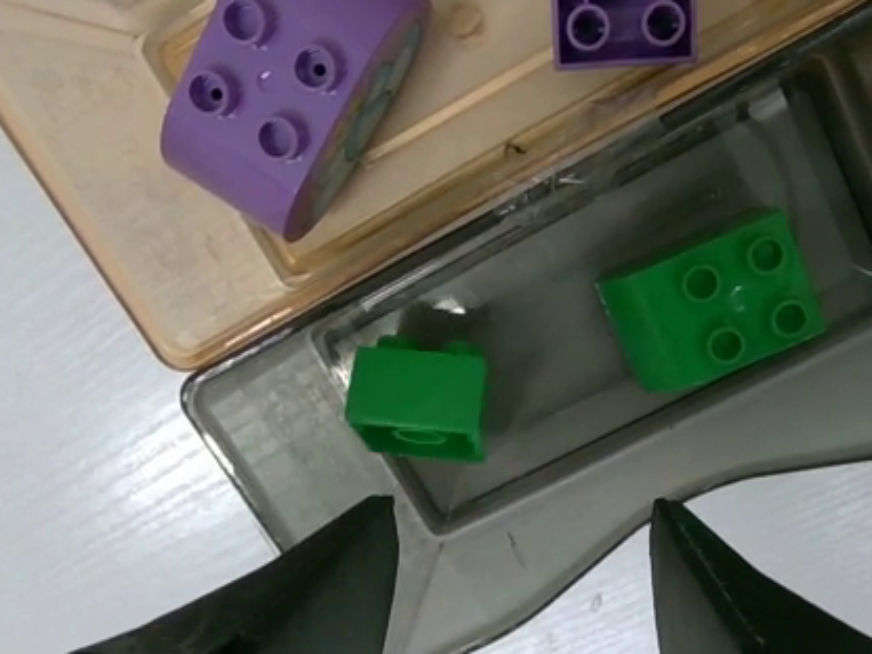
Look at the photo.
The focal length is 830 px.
### Suppose the green brick near <732, 301> moved straight down the image without any sideways drift. Would it end up in the left half of the frame?
No.

### If the green brick near <732, 301> is the target, which direction of camera turn would worsen the aim, right or left?
Left.

